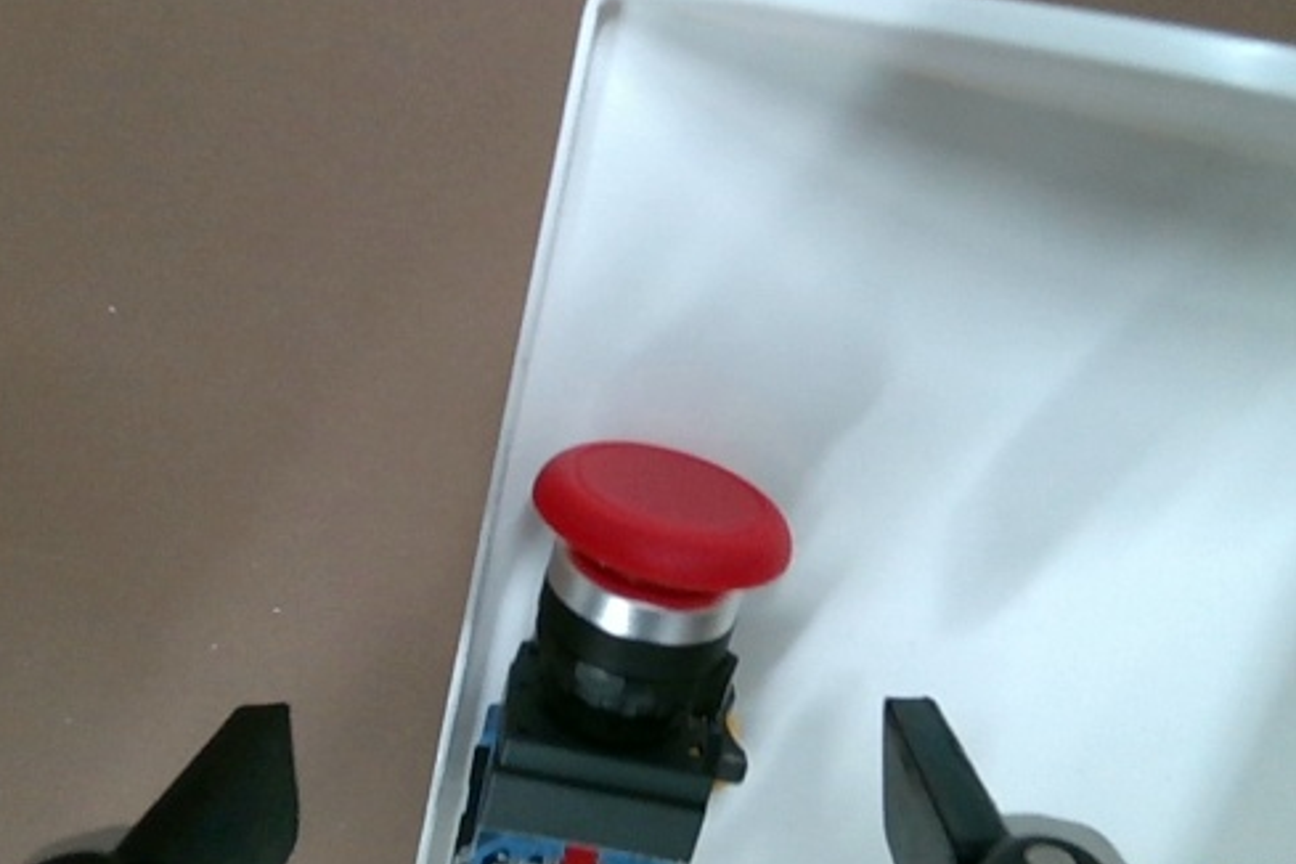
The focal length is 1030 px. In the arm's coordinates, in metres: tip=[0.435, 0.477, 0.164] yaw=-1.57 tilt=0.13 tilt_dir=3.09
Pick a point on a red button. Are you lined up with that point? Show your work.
Red button: pixel (653, 515)
Where the gripper would land: (594, 657)
Error right in the image ≈ 0.011 m
Error up in the image ≈ 0.023 m
Image right, in the arm's axes = (cos(yaw), sin(yaw)) = (cos(-1.57), sin(-1.57)) = (0.001, -1.000)
Image up, in the arm's axes = (-sin(yaw), cos(yaw)) = (1.000, 0.001)
Move = error right * image right + error up * image up = 0.011 * (0.001, -1.000) + 0.023 * (1.000, 0.001) = (0.023, -0.011) m
Goal = tip + move = (0.435, 0.477) + (0.023, -0.011) = (0.458, 0.466) m
Distance to move = sqrt(0.023^2 + (-0.011)^2) = 0.025 m
Lined up (within 0.02 m)? 0.025 >= 0.02, so no
